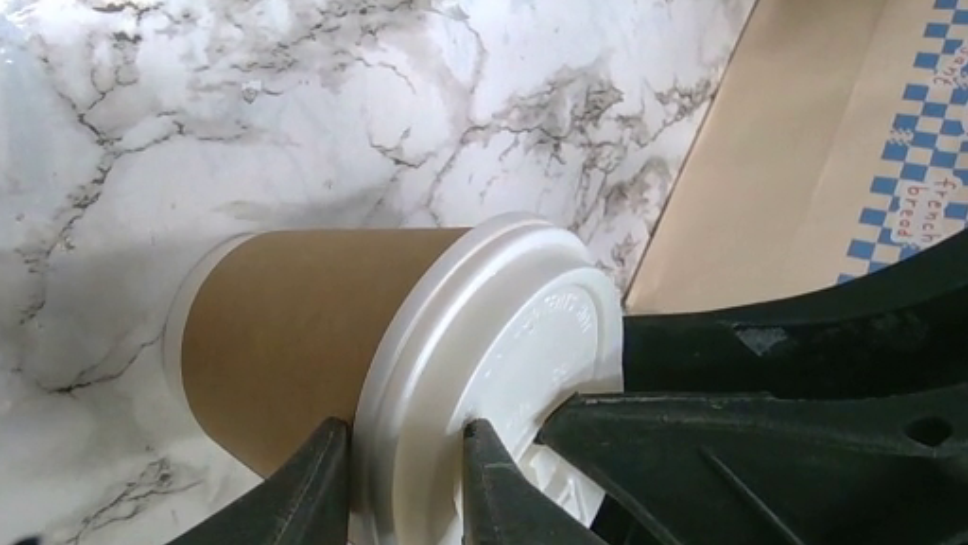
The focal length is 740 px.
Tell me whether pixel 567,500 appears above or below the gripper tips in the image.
Below.
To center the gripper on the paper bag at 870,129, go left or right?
Right.
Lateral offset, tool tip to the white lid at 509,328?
2.1 cm to the right.
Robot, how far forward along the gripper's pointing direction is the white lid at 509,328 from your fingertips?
Approx. 1.3 cm.
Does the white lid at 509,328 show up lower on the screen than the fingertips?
No.
